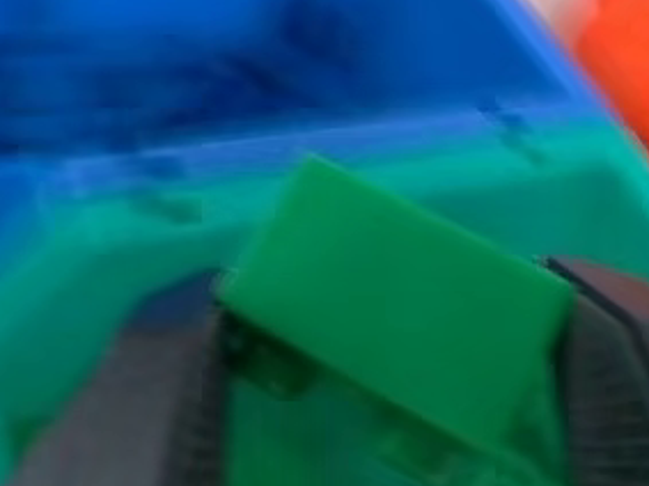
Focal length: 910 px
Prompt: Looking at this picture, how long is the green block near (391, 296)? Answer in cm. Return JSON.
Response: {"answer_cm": 2.9}

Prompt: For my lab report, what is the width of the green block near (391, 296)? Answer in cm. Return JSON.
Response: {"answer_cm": 1.8}

